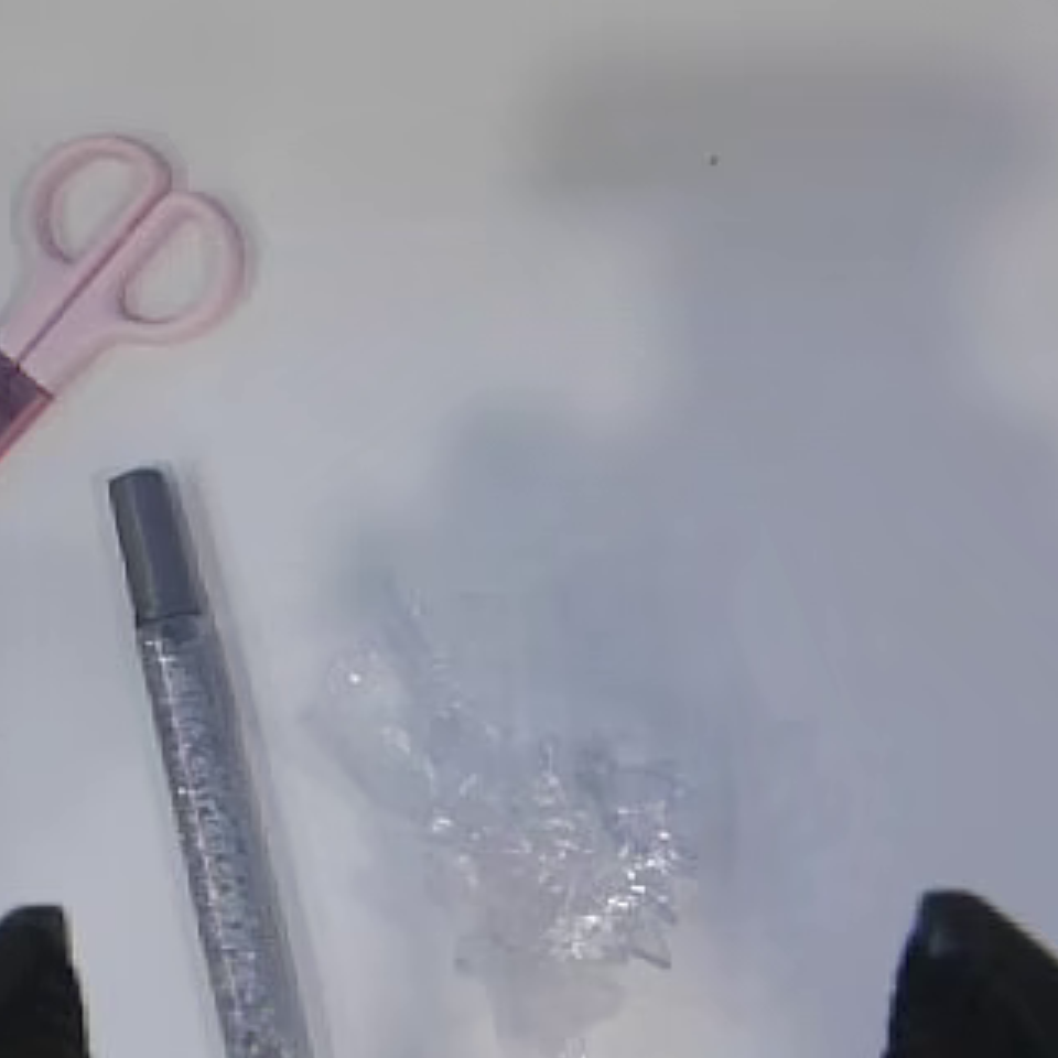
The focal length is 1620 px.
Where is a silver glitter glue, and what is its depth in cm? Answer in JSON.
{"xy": [269, 1049], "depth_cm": 31.5}
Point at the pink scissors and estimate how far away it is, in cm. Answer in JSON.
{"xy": [77, 302], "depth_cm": 34.9}
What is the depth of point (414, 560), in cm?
33.4
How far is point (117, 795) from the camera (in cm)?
33.8
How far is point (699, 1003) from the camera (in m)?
0.312
